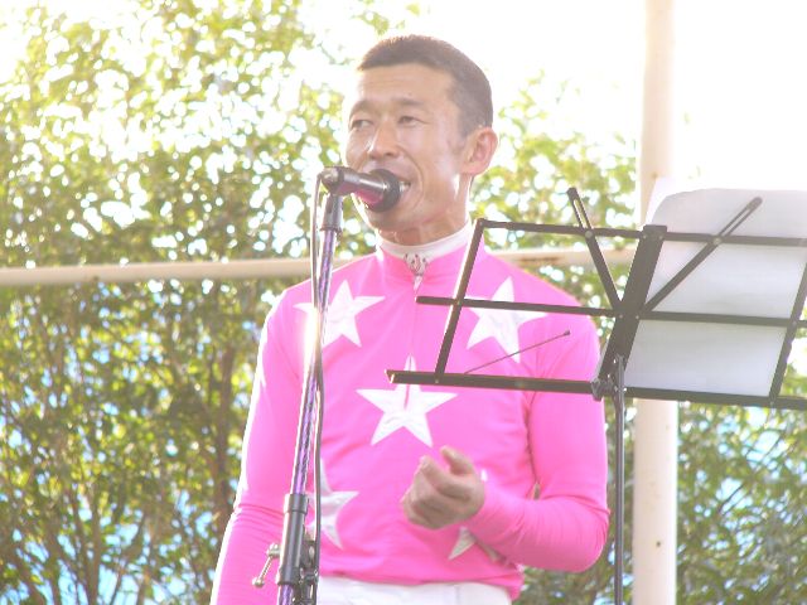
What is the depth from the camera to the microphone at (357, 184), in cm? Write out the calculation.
Edge pixels: (324, 169), (398, 200)
True size across the view ≈ 9.4 cm
Size in the image = √((398 - 324)² + (200 - 169)²) = 80 px
Focal length ≈ 6420 px
Distance from the camera = focal length × true size / size in the image = 6420 × 9.4 / 80 = 754.4 cm
